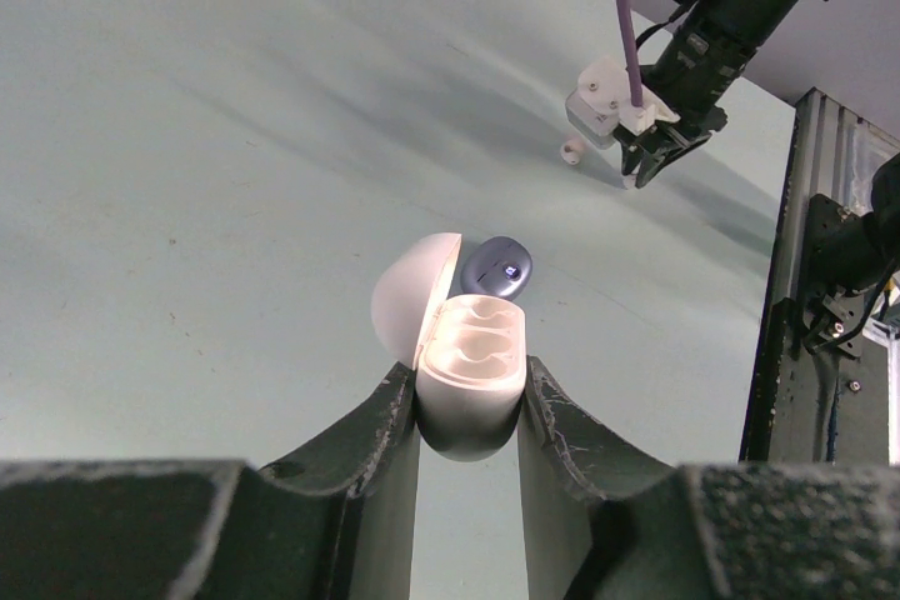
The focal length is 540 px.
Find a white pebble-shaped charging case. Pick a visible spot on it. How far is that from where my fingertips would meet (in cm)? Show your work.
Where the fingertips would meet: at (474, 369), depth ≈ 14.9 cm
White pebble-shaped charging case: at (455, 338), depth ≈ 12.4 cm
Ahead = object depth - fingertip depth = 12.4 - 14.9 = -2.5 cm
Right of the fingertips ≈ -0.4 cm
Down from the fingertips ≈ -1.0 cm
Total distance = √(ahead² + right² + down²) = √((-2.5)² + (-0.4)² + (-1.0)²) = 2.7 cm
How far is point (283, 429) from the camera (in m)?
0.341
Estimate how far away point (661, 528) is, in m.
0.039
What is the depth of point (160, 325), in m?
0.346
